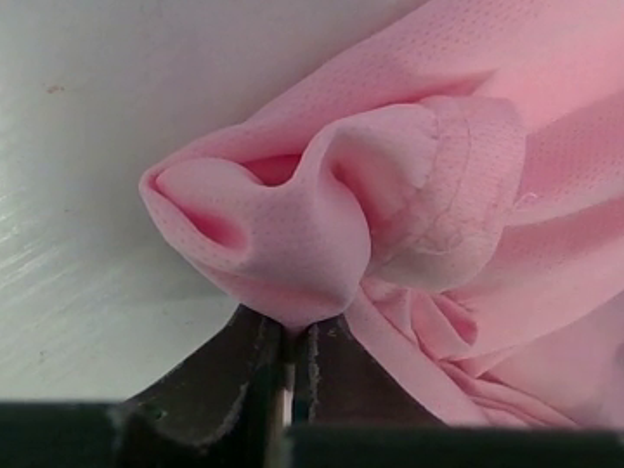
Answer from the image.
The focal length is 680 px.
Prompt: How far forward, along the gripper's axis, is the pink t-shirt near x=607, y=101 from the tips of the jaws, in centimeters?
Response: Around 3.2 cm to go.

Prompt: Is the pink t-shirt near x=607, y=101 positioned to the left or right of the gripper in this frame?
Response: For the pink t-shirt near x=607, y=101, it's right.

